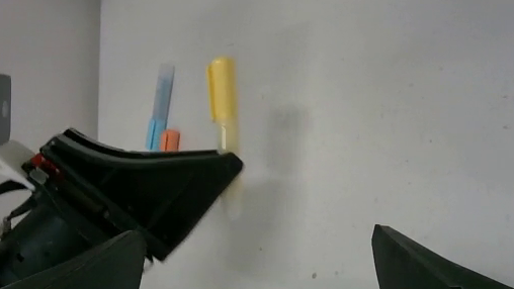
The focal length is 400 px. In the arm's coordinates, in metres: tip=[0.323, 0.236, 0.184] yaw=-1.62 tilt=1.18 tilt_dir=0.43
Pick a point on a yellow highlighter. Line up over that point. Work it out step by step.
Yellow highlighter: at (222, 70)
Where the gripper would land: (449, 227)
Error right in the picture ≈ -0.110 m
Error up in the picture ≈ 0.111 m
Picture right, in the arm's axes = (cos(yaw), sin(yaw)) = (cos(-1.62), sin(-1.62)) = (-0.049, -0.999)
Picture up, in the arm's axes = (-sin(yaw), cos(yaw)) = (0.999, -0.049)
Move = error right · picture right + error up · picture up = -0.110 · (-0.049, -0.999) + 0.111 · (0.999, -0.049) = (0.116, 0.104) m
New position = tip + move = (0.323, 0.236) + (0.116, 0.104) = (0.439, 0.340) m
Length of the move = √(0.116² + 0.104²) = 0.156 m
Already lined up (within 0.02 m)? 0.156 ≥ 0.02, so no
